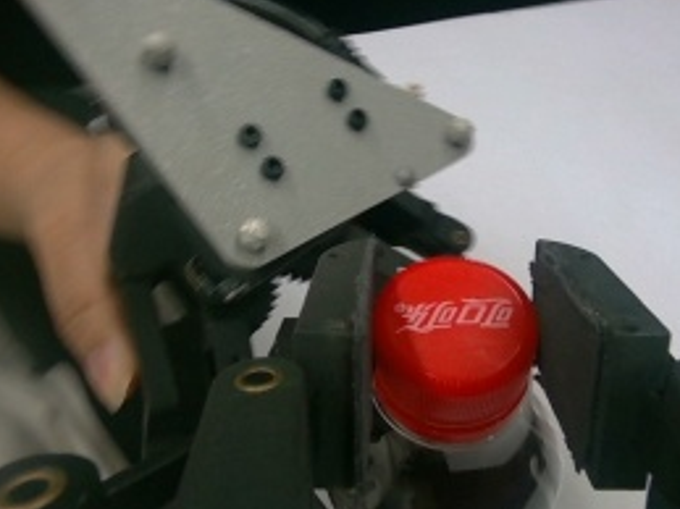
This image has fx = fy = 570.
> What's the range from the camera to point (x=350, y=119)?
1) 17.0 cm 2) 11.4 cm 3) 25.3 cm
2)
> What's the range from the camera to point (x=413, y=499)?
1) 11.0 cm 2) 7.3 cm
1)
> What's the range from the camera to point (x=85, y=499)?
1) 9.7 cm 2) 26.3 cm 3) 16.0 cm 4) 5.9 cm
4)
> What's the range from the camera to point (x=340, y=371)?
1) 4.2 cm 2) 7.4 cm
2)
